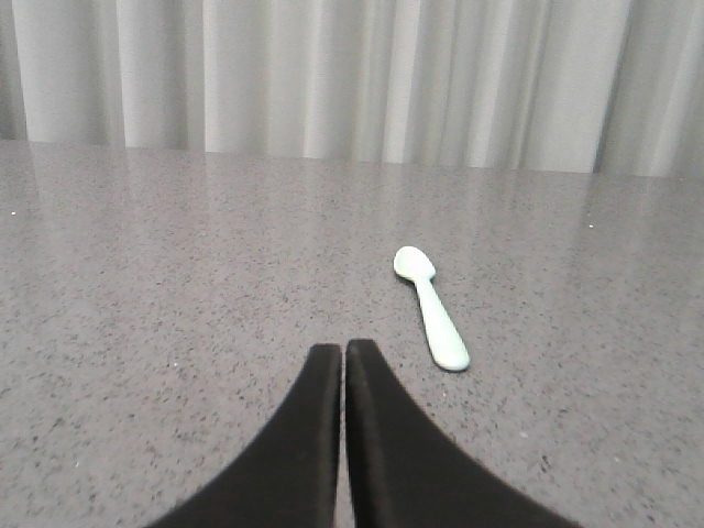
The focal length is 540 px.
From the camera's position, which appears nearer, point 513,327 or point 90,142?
point 513,327

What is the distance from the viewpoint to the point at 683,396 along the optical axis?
313mm

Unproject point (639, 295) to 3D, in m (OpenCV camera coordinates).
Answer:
(0.236, 0.043, 0.430)

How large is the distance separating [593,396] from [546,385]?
2.5 centimetres

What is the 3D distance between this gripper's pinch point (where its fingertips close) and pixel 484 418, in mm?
193

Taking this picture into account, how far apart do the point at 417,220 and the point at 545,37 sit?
0.392m

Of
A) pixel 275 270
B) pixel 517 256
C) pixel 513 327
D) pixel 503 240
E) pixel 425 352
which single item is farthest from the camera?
pixel 503 240

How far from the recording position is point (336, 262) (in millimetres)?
456

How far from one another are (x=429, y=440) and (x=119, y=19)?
2.539ft

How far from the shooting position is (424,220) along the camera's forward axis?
0.566 meters

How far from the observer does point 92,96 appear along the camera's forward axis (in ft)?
2.653

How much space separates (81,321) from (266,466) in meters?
0.318

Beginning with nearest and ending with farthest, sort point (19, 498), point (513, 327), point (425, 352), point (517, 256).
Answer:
point (19, 498)
point (425, 352)
point (513, 327)
point (517, 256)

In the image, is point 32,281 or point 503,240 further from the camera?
point 503,240

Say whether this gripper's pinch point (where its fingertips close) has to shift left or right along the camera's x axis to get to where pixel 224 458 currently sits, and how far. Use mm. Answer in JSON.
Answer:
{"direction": "left", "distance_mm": 52}

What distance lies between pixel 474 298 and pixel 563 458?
0.159m

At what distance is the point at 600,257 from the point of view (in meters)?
0.498

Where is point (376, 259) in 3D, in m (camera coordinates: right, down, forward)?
(0.032, 0.016, 0.466)

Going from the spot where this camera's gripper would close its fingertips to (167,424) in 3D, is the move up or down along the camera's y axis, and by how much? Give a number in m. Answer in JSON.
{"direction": "down", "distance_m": 0.060}

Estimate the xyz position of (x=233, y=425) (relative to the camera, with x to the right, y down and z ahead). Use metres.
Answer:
(-0.052, 0.091, 0.270)

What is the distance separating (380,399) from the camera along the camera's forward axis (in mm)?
90

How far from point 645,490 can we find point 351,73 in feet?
2.132

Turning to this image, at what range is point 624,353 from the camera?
352 millimetres

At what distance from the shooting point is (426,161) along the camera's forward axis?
824mm

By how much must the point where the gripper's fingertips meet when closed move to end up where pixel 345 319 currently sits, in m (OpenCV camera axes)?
(0.004, 0.024, 0.249)

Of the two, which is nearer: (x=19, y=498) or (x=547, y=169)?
(x=19, y=498)

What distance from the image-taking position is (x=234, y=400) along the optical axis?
11.29 inches
